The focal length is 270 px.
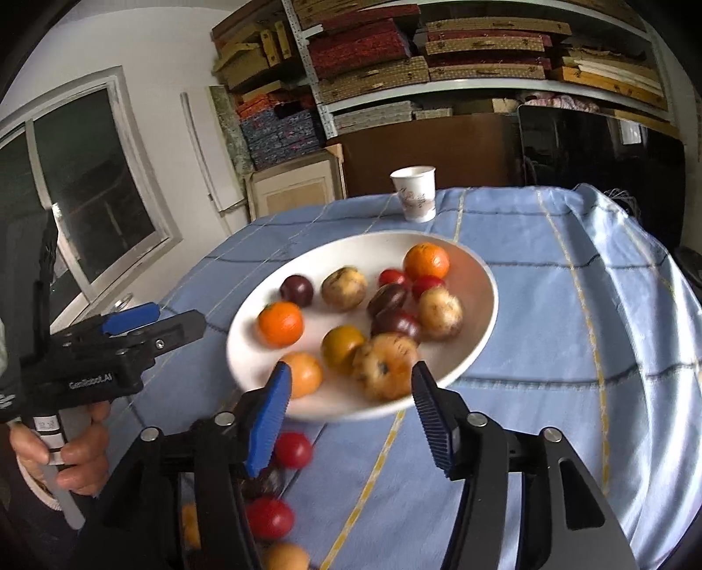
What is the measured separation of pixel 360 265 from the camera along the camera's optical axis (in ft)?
1.118

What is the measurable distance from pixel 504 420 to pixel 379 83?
1332mm

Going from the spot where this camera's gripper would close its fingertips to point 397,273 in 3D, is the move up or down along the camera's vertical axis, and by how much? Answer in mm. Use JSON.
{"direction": "up", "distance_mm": 62}

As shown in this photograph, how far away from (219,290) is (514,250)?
1.502 feet

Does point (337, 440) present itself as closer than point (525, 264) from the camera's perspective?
Yes

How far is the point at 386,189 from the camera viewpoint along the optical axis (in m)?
1.247

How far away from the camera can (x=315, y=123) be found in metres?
1.254

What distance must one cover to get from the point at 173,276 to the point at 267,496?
56.17 inches

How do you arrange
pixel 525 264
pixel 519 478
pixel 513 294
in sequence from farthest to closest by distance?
pixel 525 264
pixel 513 294
pixel 519 478

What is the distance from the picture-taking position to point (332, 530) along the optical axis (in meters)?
0.122

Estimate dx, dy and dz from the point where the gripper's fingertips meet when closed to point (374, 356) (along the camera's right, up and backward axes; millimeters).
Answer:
(13, -1, -44)

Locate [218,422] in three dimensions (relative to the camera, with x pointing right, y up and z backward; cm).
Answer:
(-4.2, -3.8, -7.1)

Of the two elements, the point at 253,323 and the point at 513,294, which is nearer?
the point at 513,294

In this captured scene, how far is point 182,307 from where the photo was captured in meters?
0.415

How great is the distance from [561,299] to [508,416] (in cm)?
14.5

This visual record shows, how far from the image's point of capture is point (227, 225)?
4.902ft

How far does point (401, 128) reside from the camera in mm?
1058

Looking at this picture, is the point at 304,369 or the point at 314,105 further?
the point at 314,105

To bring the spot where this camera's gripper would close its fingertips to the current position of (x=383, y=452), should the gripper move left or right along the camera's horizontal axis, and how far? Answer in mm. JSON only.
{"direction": "right", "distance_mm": 20}

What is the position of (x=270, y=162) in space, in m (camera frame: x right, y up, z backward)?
(-0.521, 0.869, -1.497)

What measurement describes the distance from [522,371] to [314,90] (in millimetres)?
1468

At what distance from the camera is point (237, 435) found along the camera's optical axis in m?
0.069

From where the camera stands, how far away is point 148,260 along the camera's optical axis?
3.579 feet

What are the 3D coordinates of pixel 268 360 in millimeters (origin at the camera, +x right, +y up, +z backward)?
(-80, -59, -246)

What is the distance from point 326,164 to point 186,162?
805mm

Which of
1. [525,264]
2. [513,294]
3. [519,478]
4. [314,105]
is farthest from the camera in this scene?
[314,105]

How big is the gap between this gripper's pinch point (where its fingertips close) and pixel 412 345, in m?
0.056
